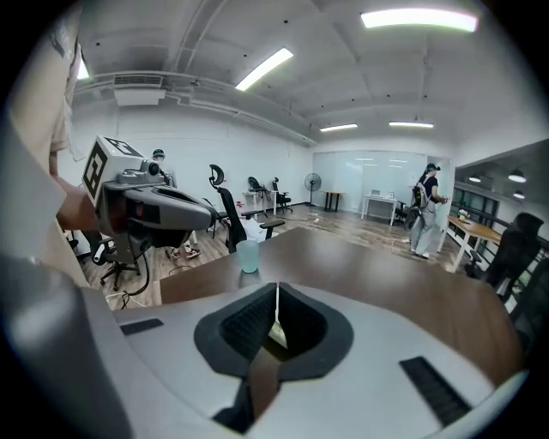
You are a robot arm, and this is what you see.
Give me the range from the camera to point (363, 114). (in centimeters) 328.7 cm.
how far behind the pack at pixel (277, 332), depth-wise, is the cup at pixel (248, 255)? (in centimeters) 20.4 cm.
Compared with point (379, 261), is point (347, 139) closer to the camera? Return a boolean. False
